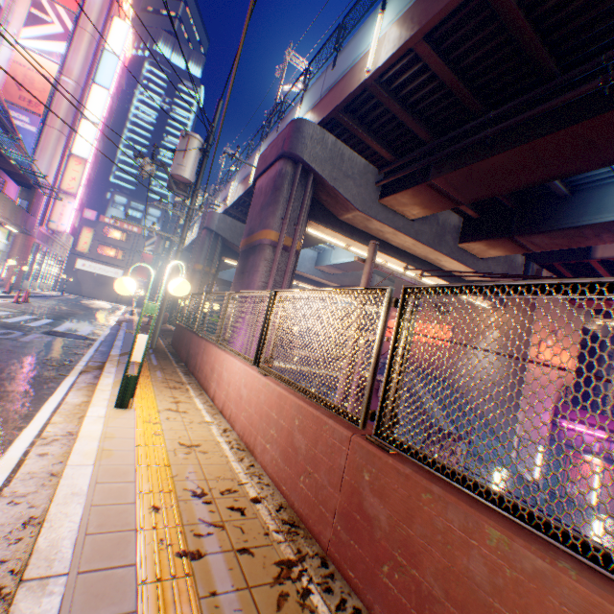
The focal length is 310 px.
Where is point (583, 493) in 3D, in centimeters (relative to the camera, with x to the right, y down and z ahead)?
(116, 78, 128)

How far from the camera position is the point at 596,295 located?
4.63 ft

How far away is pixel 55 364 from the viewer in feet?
23.0

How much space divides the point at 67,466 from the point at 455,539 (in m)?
3.33

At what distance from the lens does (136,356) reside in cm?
477

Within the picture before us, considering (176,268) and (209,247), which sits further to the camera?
(209,247)

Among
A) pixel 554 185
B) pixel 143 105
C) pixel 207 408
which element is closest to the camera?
pixel 207 408

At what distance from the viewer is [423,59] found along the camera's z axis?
793cm

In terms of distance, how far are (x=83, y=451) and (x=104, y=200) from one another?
85.5m

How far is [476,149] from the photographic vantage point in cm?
923

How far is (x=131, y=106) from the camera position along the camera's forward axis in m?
73.2

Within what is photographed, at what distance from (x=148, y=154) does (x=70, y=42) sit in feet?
182

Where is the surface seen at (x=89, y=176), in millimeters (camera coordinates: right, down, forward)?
(-26410, -15916, 37312)

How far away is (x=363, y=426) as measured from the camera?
243 cm

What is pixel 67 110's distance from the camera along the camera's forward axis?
25.7 meters

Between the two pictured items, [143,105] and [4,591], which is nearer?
[4,591]

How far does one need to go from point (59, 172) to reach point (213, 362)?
1183 inches

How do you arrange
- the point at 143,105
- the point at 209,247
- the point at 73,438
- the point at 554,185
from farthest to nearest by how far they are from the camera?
the point at 143,105
the point at 209,247
the point at 554,185
the point at 73,438

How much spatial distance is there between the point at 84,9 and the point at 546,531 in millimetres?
40985

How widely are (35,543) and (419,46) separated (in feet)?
35.5

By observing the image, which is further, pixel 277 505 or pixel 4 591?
pixel 277 505

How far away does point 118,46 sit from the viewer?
28.6 metres

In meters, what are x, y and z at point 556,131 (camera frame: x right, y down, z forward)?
(6.02, -4.22, 7.40)
